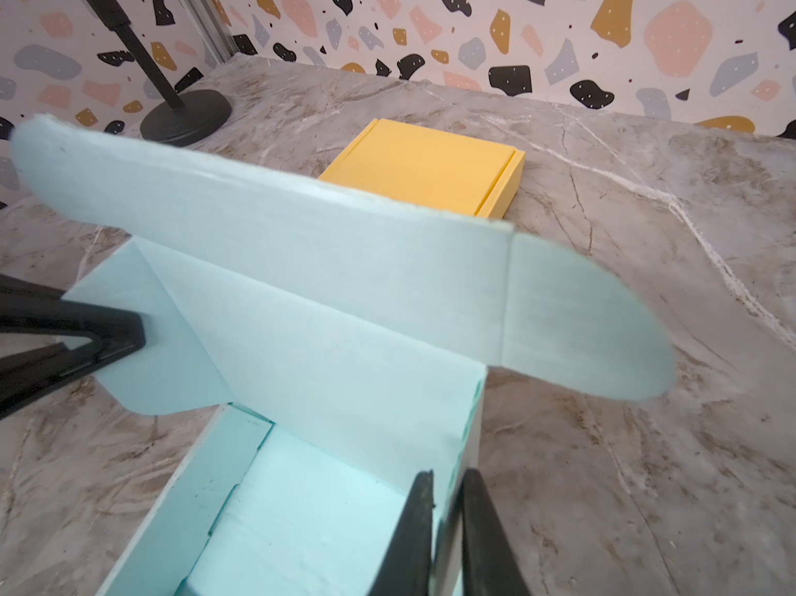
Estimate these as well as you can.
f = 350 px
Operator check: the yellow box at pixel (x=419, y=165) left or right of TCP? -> Left
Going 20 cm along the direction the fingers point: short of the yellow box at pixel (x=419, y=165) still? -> Yep
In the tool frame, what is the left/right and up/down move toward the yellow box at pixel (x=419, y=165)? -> Left 2.0 cm and up 4.1 cm
